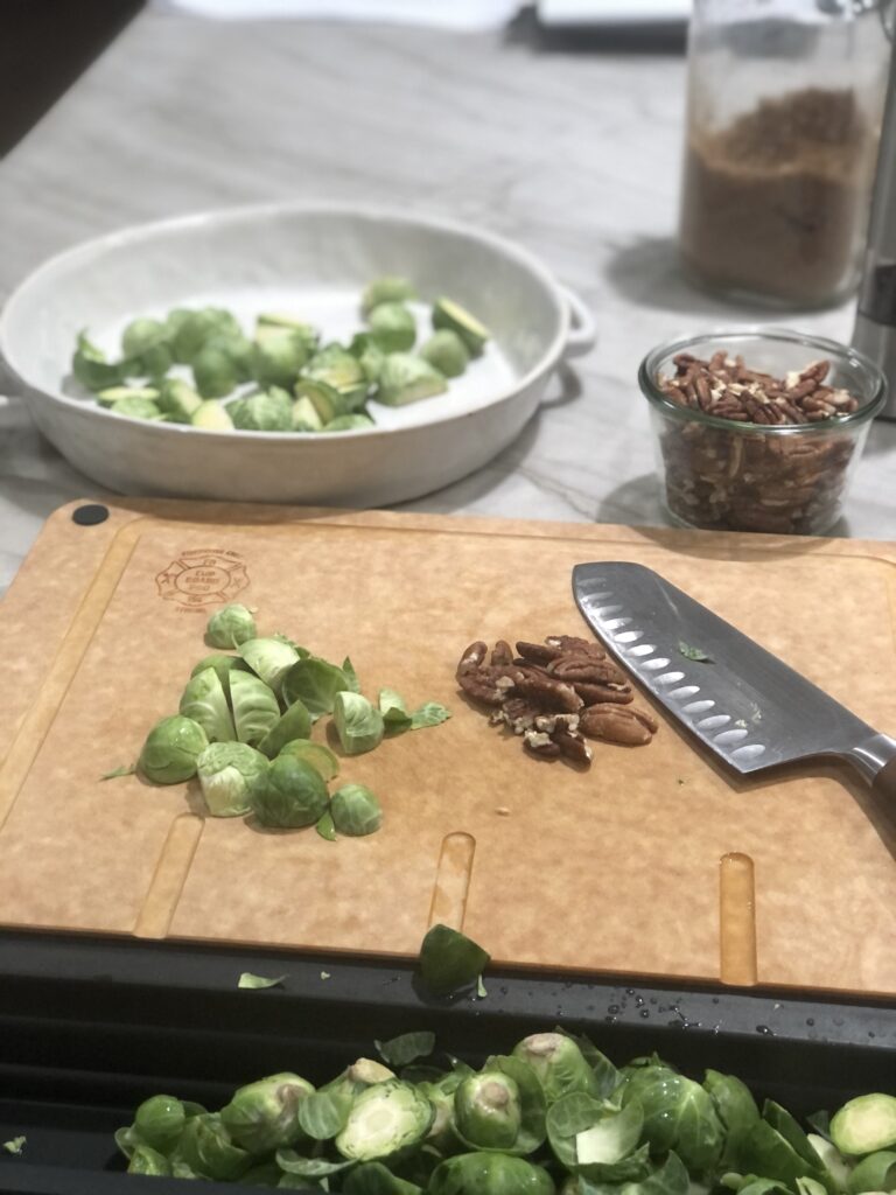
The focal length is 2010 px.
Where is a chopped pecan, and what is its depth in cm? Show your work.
Pixel: (617, 725)
Endpoints: (580, 718), (656, 731)
Span in the image = sqrt((656 - 580)^2 + (731 - 718)^2) = 77 px
True span: about 3.0 cm
Depth = focal length * true span / span in the image = 2010 * 3.0 / 77 = 78.3 cm
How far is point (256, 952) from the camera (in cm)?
70.8
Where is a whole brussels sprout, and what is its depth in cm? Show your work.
Pixel: (489, 1110)
Endpoints: (483, 1071), (494, 1148)
Span in the image = sqrt((494 - 483)^2 + (1148 - 1071)^2) = 78 px
True span: about 2.6 cm
Depth = focal length * true span / span in the image = 2010 * 2.6 / 78 = 67.0 cm
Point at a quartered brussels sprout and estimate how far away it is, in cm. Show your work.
Pixel: (385, 1122)
Endpoints: (338, 1150), (425, 1096)
Span in the image = sqrt((425 - 338)^2 + (1150 - 1096)^2) = 102 px
True span: about 3.3 cm
Depth = focal length * true span / span in the image = 2010 * 3.3 / 102 = 65.0 cm
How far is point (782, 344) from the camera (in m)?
0.96
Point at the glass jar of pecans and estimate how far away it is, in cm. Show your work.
Pixel: (760, 427)
Endpoints: (655, 432), (869, 425)
Span in the image = sqrt((869 - 655)^2 + (432 - 425)^2) = 214 px
True span: about 9.5 cm
Depth = focal length * true span / span in the image = 2010 * 9.5 / 214 = 89.2 cm
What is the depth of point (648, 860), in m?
0.73
